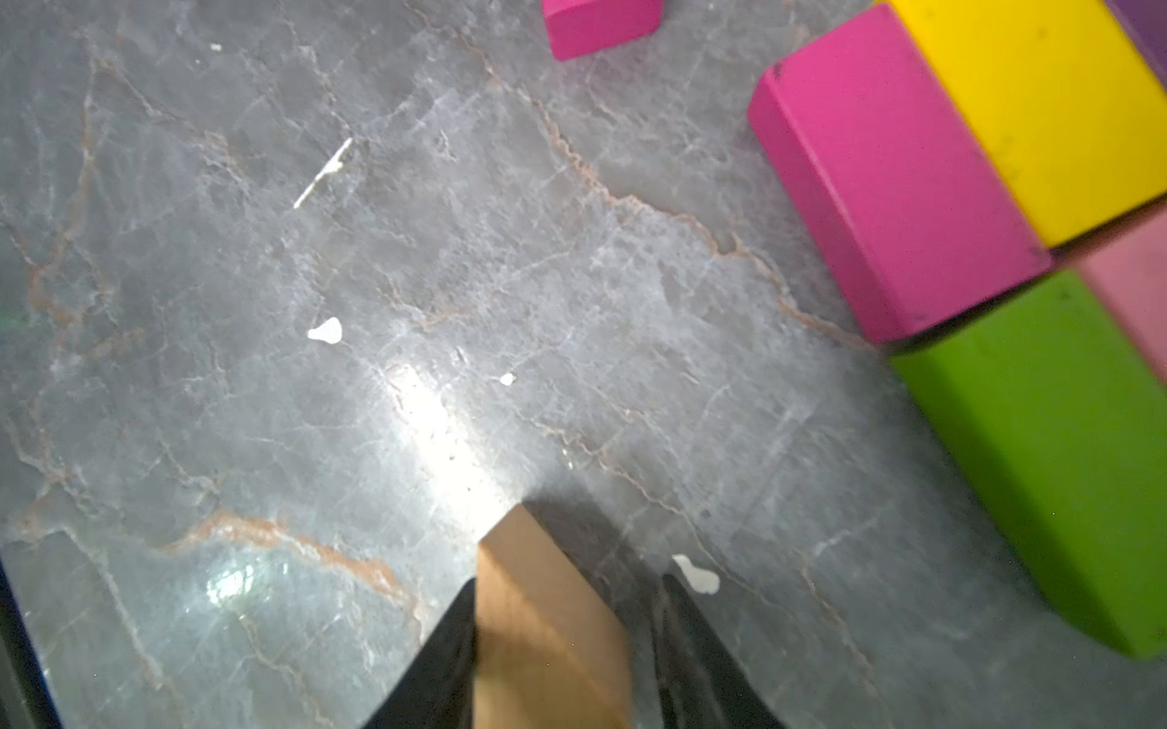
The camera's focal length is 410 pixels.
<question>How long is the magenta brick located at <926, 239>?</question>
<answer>59 millimetres</answer>
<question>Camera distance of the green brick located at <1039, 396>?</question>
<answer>75 millimetres</answer>
